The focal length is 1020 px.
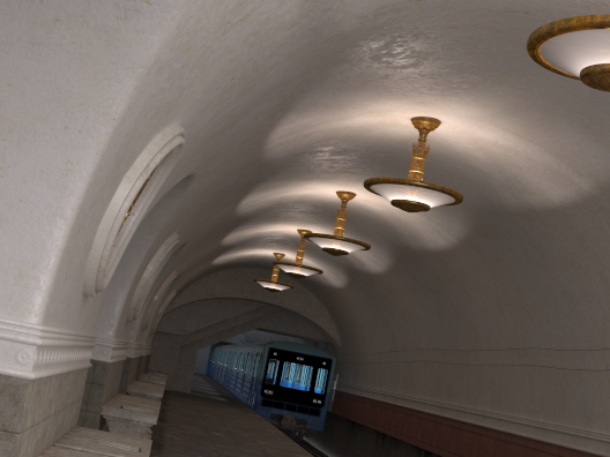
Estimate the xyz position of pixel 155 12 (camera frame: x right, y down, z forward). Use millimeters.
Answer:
(-633, -912, 4349)

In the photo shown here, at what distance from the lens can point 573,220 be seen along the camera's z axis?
11.2 m

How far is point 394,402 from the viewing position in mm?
22333

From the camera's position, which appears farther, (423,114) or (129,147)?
(423,114)

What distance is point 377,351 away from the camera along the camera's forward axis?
2461 centimetres

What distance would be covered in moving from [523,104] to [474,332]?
7.76m

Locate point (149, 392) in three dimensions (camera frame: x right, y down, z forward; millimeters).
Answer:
(-2549, 2703, 16573)

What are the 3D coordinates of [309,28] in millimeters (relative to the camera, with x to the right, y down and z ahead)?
(19, -1293, 6761)

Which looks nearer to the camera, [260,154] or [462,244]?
[260,154]

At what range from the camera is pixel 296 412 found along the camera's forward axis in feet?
97.9

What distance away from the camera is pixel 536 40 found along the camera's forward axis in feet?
18.8

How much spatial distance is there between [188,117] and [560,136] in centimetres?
437

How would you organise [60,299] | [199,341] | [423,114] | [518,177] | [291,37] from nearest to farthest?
[60,299] < [291,37] < [423,114] < [518,177] < [199,341]

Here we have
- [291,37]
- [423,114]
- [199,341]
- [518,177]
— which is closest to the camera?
[291,37]

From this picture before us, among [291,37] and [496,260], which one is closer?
[291,37]

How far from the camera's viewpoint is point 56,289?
4967 millimetres

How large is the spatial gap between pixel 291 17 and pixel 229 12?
1135mm

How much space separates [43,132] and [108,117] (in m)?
0.32

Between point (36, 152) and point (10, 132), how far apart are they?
5.9 inches

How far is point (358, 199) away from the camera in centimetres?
1571

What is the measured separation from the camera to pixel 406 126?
1100 cm

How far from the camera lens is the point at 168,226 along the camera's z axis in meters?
11.0

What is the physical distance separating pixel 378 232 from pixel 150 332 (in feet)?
27.0
